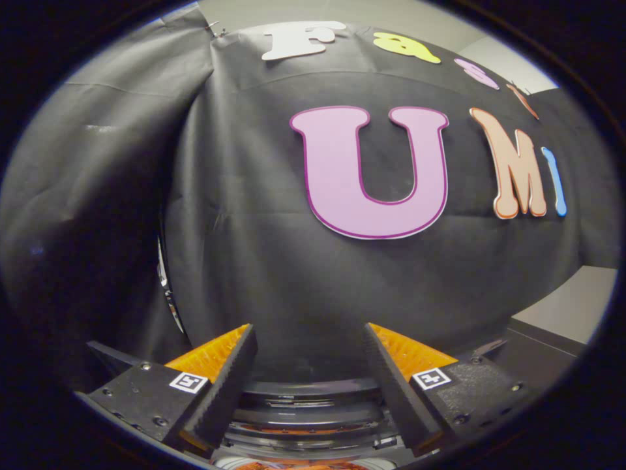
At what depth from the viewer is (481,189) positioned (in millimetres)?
325

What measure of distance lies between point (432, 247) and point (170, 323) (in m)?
0.49

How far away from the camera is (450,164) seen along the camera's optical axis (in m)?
0.33

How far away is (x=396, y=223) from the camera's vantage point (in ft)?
1.16

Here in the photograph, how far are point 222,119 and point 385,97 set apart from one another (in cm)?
34.4

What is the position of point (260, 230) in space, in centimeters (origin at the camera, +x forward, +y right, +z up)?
(37.0, -9.3, 0.9)

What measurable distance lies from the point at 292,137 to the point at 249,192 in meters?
0.14

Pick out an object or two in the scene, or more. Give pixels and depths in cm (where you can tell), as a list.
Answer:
- washing machine (309, 391)
- black cloth wall (257, 261): 36.8 cm

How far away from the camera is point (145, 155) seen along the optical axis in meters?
0.21

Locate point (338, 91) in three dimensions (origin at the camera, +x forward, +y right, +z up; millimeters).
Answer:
(341, 50, 340)

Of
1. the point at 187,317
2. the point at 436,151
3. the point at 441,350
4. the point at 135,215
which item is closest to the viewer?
the point at 135,215

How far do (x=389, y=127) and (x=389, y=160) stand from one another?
0.261 ft

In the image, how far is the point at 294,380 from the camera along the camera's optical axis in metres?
0.39

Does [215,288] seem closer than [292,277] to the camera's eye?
Yes

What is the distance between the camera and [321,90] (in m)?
0.35

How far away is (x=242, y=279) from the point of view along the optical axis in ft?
1.19

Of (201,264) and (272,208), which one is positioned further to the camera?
(272,208)

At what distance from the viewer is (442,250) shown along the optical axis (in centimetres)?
34.8
